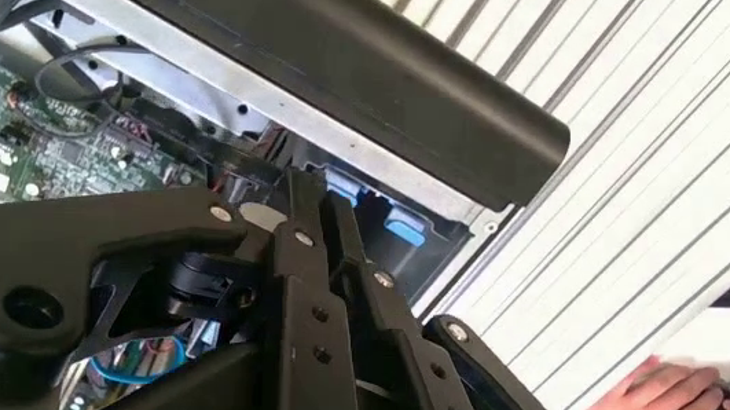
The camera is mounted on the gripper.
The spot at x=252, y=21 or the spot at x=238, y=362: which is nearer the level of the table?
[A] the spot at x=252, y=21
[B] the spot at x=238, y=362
A
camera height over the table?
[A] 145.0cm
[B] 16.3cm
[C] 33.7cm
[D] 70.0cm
C
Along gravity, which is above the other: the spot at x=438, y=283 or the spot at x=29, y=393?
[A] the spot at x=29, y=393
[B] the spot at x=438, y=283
A
